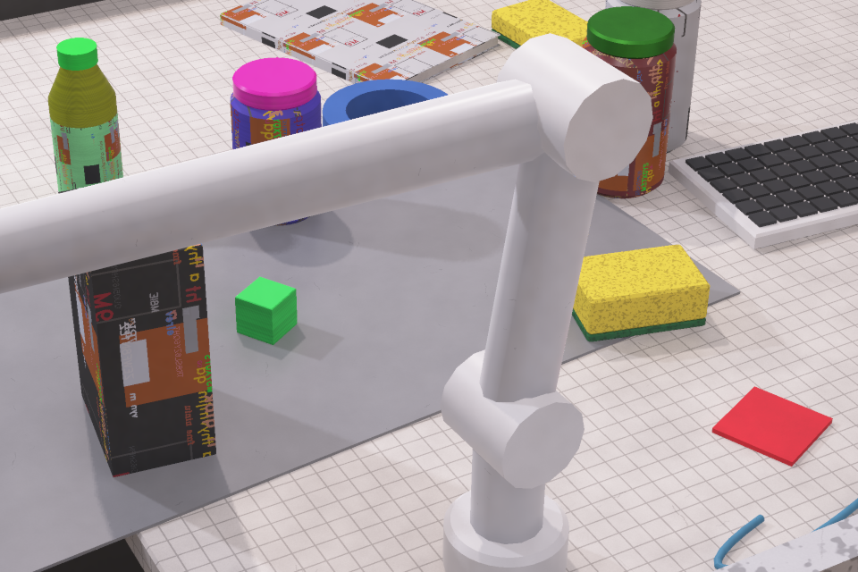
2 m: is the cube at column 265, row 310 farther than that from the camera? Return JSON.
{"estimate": false}
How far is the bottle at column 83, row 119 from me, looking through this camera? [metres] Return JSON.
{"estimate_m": 1.35}
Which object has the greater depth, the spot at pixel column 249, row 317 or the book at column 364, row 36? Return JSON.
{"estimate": "book at column 364, row 36"}
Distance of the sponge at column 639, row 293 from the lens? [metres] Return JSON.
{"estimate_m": 1.26}
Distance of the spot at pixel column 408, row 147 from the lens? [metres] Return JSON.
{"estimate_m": 0.91}
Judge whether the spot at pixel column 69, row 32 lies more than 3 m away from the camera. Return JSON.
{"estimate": false}
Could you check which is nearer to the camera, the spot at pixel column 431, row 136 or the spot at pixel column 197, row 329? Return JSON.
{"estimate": "spot at pixel column 431, row 136"}
